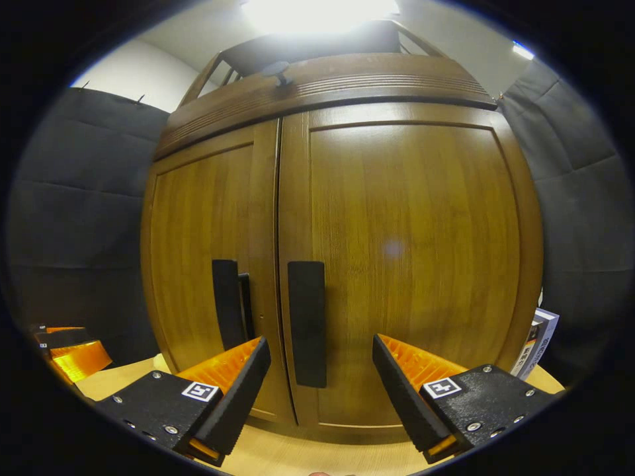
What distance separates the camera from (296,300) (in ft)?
0.529

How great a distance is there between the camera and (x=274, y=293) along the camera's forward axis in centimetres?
20.5

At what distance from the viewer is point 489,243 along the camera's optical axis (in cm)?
14.7

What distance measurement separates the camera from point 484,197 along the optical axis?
0.492ft

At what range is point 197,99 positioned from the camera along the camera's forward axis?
10.79 inches

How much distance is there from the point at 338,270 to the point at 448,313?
0.114m

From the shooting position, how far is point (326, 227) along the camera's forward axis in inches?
7.59

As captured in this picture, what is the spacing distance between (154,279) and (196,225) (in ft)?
0.484

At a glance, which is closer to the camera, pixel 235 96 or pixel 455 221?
pixel 455 221

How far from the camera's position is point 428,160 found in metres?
0.168

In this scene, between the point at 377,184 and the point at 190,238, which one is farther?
the point at 190,238

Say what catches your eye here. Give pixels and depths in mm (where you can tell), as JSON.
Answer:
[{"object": "books", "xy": [536, 343]}, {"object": "brown wooden double-door shoe cabinet", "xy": [344, 264], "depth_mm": 186}]

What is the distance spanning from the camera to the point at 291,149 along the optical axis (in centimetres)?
20.8

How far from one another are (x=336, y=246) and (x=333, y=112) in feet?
0.557

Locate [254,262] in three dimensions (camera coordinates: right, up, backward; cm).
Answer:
(-6.6, -2.9, -21.4)

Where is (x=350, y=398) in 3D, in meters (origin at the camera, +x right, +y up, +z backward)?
(0.037, -0.210, -0.175)

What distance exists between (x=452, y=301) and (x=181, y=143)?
0.432 meters
